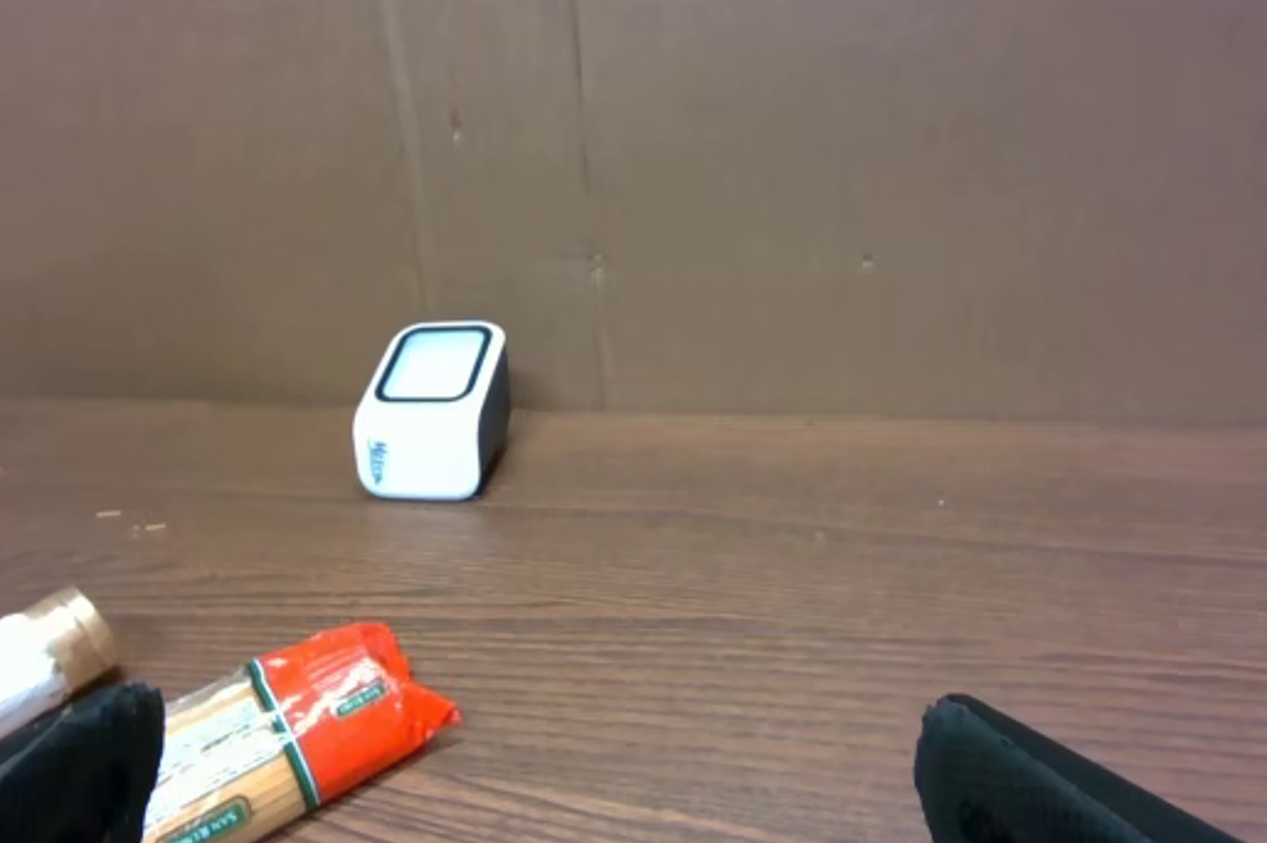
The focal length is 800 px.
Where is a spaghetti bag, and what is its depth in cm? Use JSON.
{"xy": [297, 725], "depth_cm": 31.5}
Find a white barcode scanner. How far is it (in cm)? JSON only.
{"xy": [435, 403], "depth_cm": 53.8}
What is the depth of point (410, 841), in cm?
30.3
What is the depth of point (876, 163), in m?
0.522
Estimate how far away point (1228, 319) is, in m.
0.496
